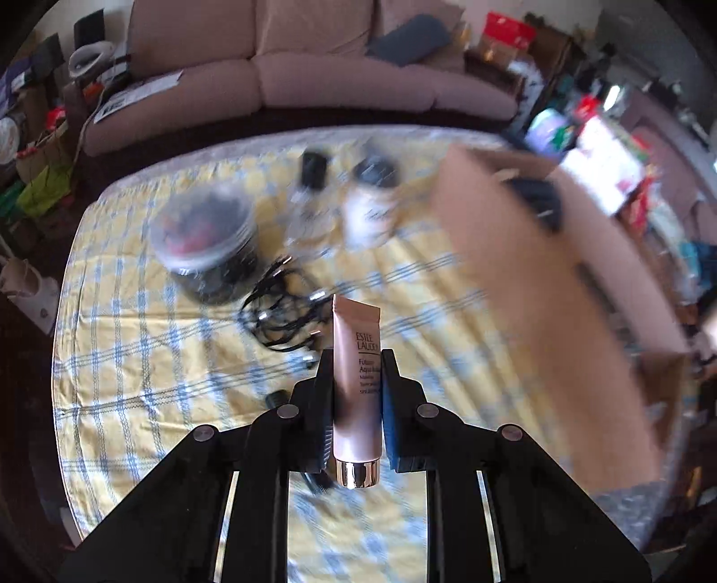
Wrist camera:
How far into the scene is the point at (287, 380), counting from the camera? Answer in a sentence. The z-distance from the camera to the point at (287, 380) is 175mm.
Which is the far one, the yellow checked tablecloth at pixel (135, 359) or the pink cosmetic tube at pixel (356, 332)? Answer in a sentence. In this photo, of the yellow checked tablecloth at pixel (135, 359) and the pink cosmetic tube at pixel (356, 332), the more distant one is the yellow checked tablecloth.
The cream bottle at pixel (372, 202) and the point at (420, 136): which is further from the camera? Answer in a sentence. Between the cream bottle at pixel (372, 202) and the point at (420, 136), the object deeper in the scene is the point at (420, 136).
Need the farther of the point at (372, 223) and the point at (490, 450) from the camera. Answer in a sentence. Looking at the point at (372, 223) and the point at (490, 450), the one further back is the point at (372, 223).
depth check: the point at (311, 177) vs the point at (353, 172), which is farther
Answer in a sentence. For the point at (311, 177) versus the point at (353, 172), the deeper object is the point at (353, 172).
